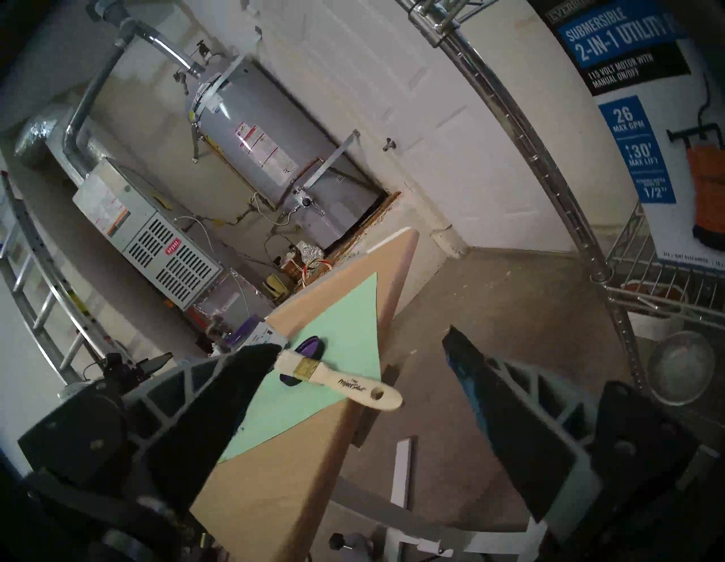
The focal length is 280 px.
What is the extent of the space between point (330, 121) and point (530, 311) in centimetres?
164.1

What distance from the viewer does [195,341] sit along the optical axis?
6.317 ft

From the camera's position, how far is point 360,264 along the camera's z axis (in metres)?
0.504

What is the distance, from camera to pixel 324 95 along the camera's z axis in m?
1.582

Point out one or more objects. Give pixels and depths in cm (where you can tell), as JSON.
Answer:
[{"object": "glass bowl", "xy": [681, 373]}, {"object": "brush", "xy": [345, 382], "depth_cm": 23.8}]

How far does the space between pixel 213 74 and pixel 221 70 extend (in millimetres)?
58

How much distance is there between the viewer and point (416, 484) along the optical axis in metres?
0.894

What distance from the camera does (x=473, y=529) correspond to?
0.645 m

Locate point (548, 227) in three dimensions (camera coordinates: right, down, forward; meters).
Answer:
(0.802, -0.196, 1.097)

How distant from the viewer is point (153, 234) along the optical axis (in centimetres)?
148.3

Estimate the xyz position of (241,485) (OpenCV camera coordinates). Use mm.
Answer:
(-115, 207, 235)

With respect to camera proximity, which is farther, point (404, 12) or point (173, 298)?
point (173, 298)

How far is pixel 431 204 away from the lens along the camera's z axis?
1.737m

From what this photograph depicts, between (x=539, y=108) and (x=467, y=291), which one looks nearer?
(x=539, y=108)

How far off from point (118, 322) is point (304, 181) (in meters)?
1.448

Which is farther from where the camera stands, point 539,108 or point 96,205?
point 96,205

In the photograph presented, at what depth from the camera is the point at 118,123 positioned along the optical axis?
1.923 m

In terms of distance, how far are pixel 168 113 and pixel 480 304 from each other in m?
2.756
